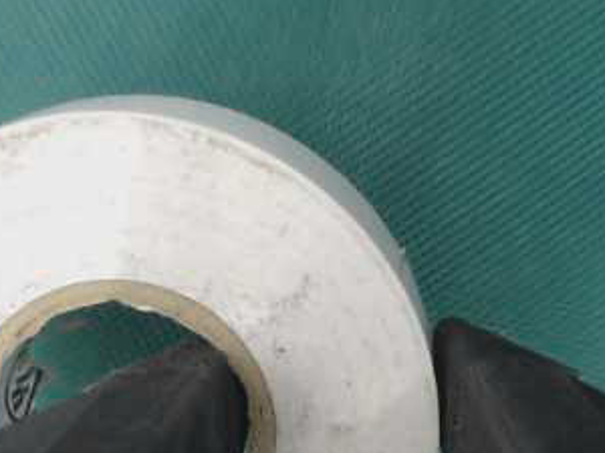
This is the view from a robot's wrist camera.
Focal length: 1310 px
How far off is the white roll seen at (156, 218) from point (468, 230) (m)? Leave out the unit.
0.065
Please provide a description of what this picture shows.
A white roll of tape with a tan core is positioned between two dark gripper fingers against a green, textured surface.
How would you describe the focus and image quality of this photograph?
The image is somewhat soft and low in resolution, although the main object remains clearly recognizable.
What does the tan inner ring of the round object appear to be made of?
Cardboard or a similar material
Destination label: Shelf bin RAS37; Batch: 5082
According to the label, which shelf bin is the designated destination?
RAS37
